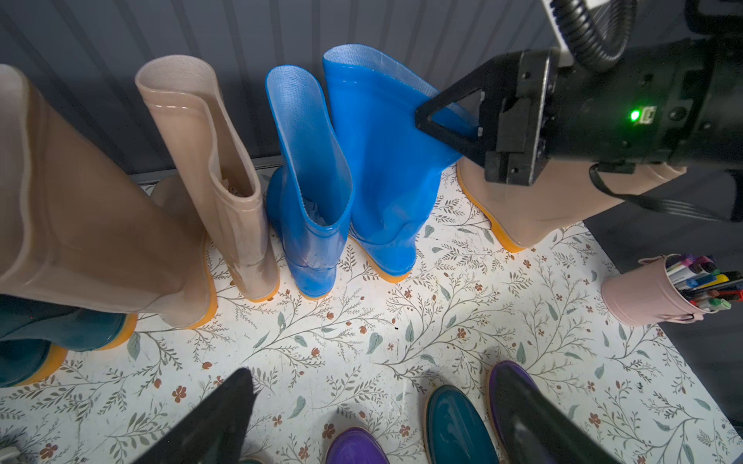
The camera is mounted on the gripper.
Cutting a taut straight cable from the camera to each object, which object, the dark teal rain boot seen at (457, 439) or the beige boot seen at (176, 81), gets the longer cable?
The dark teal rain boot.
The gripper is over the bright blue rubber rain boot seen at (398, 160) and must go to the beige boot seen at (176, 81). Which way across the image should it move, left or right?
Left.
If the beige boot seen at (176, 81) were shoved sideways into the bright blue rubber rain boot seen at (398, 160), which side of the beige boot seen at (176, 81) would take the hit, right or left, as the camera sees it?
Right.
Swiping the dark teal rain boot seen at (457, 439) toward the gripper: right or left, from the camera's view?
Left.
